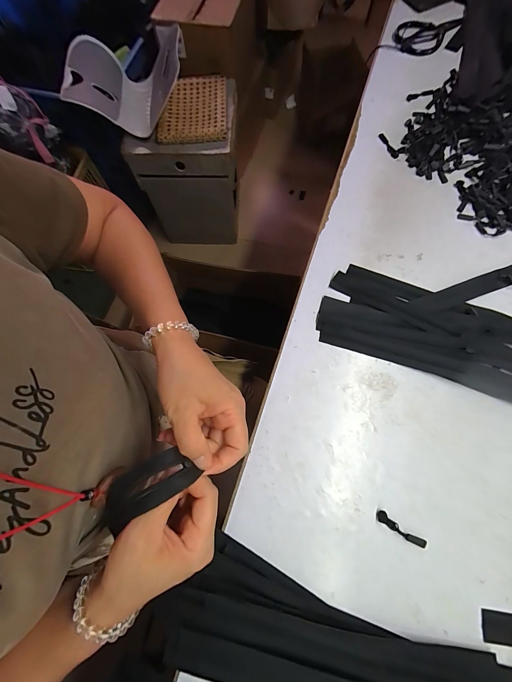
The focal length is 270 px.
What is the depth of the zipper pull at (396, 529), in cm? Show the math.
Endpoints: (376, 512), (425, 548)
Real span ≈ 7.4 cm
Apparent span = sqrt((425 - 376)^2 + (548 - 512)^2) = 61 px
Distance = focal length * real span / apparent span = 270 * 7.4 / 61 = 32.8 cm
